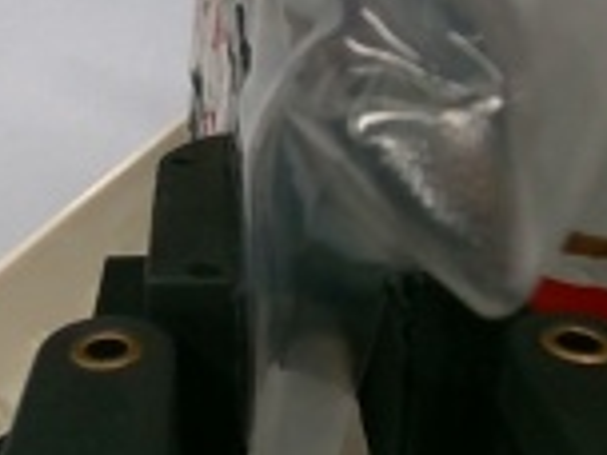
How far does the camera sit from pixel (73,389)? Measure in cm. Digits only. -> 6.6
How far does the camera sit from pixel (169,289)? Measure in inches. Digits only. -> 3.1
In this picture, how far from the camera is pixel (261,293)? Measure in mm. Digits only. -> 84
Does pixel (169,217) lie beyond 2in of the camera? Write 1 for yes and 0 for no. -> 1
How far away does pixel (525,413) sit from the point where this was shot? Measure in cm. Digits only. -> 7.1
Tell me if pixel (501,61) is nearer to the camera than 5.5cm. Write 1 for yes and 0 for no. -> 0
